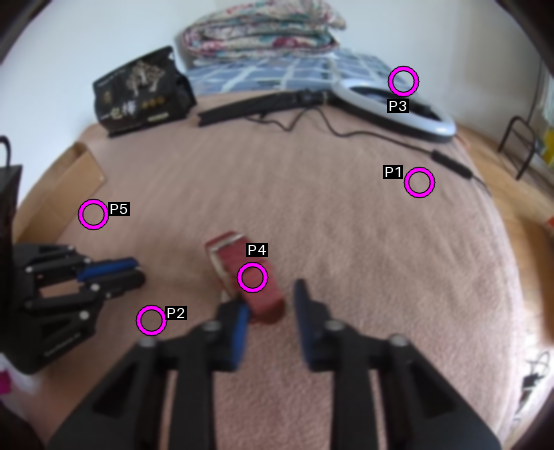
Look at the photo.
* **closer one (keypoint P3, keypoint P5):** keypoint P5
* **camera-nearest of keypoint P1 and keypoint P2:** keypoint P2
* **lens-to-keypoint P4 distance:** 0.100 meters
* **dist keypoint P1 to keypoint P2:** 0.287 meters
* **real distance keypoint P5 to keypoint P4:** 0.259 meters
